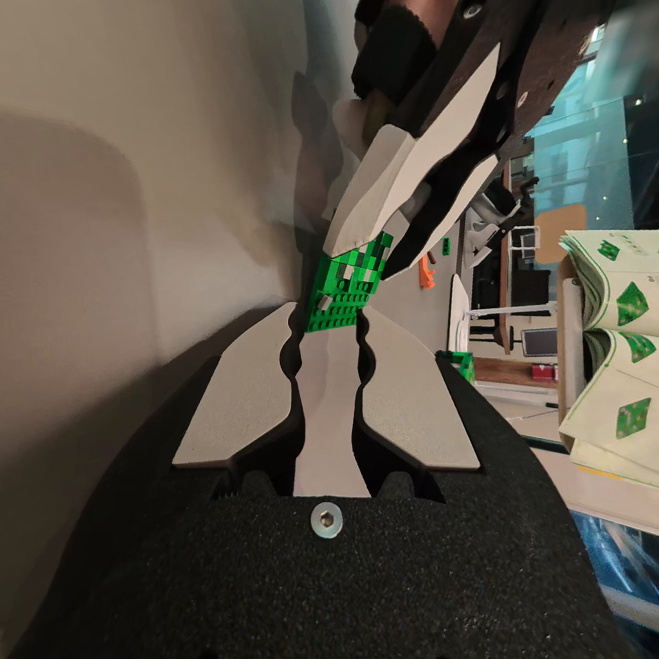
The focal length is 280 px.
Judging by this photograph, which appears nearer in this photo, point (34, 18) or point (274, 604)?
point (274, 604)

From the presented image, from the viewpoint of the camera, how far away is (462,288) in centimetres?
53.8

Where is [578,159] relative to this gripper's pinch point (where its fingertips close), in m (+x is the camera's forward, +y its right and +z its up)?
(3.638, 3.400, 2.311)

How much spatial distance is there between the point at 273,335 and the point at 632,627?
5.28m

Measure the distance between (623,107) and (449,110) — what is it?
5.84m

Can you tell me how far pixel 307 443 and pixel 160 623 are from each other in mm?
125

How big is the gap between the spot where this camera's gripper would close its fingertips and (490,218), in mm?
562

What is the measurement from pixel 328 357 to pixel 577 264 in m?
0.47

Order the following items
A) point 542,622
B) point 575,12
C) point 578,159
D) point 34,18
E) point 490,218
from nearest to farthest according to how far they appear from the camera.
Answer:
point 542,622, point 34,18, point 575,12, point 490,218, point 578,159

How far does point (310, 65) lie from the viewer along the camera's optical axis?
0.16 metres

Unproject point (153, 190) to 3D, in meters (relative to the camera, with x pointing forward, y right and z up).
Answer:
(0.092, -0.059, 0.046)

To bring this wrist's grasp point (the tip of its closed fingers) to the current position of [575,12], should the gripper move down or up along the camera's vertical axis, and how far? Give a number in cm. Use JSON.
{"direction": "up", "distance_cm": 10.9}

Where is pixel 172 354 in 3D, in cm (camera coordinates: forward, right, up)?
(9.8, -5.5, -0.9)

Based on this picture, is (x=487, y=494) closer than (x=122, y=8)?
Yes

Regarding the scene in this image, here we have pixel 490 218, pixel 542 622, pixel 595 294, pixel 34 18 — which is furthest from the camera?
pixel 490 218

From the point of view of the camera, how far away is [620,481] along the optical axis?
2646 millimetres

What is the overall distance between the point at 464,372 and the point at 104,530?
232mm

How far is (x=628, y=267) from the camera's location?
0.37m

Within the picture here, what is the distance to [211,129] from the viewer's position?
109mm

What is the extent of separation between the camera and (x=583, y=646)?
1.47 inches

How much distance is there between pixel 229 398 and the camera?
0.08 meters

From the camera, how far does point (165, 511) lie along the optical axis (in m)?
0.05

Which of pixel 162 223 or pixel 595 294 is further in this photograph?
pixel 595 294

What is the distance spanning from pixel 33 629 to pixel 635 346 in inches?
20.16

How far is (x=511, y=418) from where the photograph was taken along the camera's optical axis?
326.9cm

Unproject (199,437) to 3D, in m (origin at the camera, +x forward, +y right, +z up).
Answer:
(0.067, -0.032, -0.026)

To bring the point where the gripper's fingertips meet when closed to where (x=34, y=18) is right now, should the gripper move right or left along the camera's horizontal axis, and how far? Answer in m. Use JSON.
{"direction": "left", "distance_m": 0.074}
